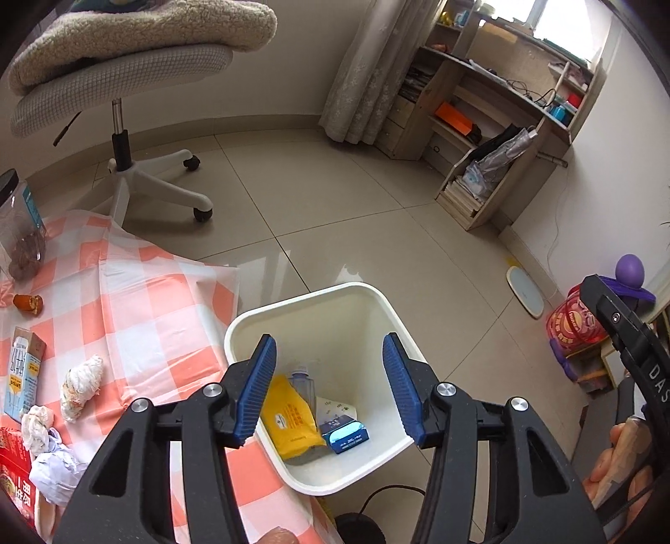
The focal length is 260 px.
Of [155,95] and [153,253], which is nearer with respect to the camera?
[153,253]

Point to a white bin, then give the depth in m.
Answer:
(364,309), 0.383 m

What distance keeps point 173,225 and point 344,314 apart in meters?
0.589

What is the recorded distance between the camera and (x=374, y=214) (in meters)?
0.957

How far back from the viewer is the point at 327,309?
363 millimetres

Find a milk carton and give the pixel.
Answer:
(21, 371)

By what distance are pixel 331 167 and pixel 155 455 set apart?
1174 millimetres

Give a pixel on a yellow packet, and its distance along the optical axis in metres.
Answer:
[293,423], 0.337 metres

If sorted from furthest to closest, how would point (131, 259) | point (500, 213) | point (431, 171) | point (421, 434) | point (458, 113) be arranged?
1. point (431, 171)
2. point (500, 213)
3. point (458, 113)
4. point (131, 259)
5. point (421, 434)

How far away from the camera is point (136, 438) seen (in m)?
0.047

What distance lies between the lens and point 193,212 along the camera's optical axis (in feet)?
2.219

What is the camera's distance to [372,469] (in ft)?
0.709

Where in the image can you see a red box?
[15, 481]

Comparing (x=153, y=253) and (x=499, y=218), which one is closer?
(x=153, y=253)

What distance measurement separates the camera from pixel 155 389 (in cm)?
20.6

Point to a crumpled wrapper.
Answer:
[82, 387]

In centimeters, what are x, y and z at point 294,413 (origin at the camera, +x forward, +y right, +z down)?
(34.5, -5.2, 20.3)

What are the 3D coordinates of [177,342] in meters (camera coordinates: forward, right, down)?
(0.244, -0.169, 0.073)

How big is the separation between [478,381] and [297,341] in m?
0.594

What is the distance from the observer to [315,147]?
117.1cm

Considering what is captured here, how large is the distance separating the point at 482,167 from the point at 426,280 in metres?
0.619

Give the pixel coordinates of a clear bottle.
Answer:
(303, 378)

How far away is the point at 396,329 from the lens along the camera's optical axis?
343mm
